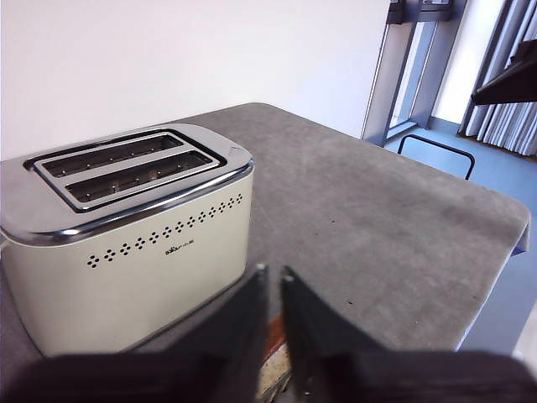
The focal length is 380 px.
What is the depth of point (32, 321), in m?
0.349
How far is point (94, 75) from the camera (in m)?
0.782
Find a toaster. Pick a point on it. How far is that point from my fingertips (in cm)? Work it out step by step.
Where the fingertips would meet: at (274, 278), depth ≈ 13.3 cm
Toaster: at (126, 224), depth ≈ 31.6 cm
Forward = object depth − fingertip depth = 31.6 − 13.3 = 18.3 cm
Right of the fingertips ≈ -12.3 cm
Down from the fingertips ≈ -0.8 cm
Distance = √(forward² + right² + down²) = √(18.3² + (-12.3)² + (-0.8)²) = 22.1 cm
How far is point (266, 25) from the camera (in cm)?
107.8
